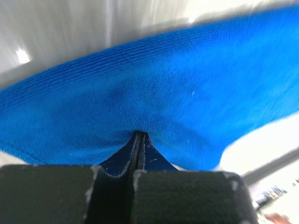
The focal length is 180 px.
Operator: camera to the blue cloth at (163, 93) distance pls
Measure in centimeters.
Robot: 12.7 cm
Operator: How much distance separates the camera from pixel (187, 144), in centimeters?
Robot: 18.4 cm
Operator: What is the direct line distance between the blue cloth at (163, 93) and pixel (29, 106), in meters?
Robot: 0.081 m
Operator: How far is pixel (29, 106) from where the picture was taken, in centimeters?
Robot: 9.7 cm
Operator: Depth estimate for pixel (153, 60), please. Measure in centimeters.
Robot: 10.5 cm
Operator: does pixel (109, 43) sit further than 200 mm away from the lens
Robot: no
